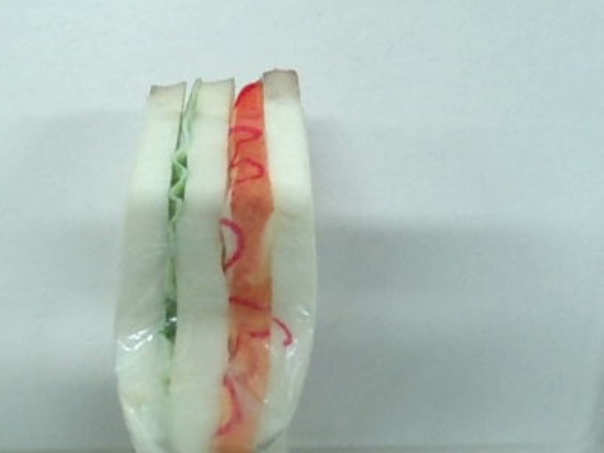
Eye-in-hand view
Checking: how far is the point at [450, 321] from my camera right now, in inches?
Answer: approximately 11.2 in
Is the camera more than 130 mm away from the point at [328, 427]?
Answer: yes
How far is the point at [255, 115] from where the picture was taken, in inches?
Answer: approximately 6.1 in
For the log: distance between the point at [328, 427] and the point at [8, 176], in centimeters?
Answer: approximately 18.5 cm
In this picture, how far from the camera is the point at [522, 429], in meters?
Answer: approximately 0.302 m
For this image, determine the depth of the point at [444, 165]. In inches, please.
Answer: approximately 10.6 in
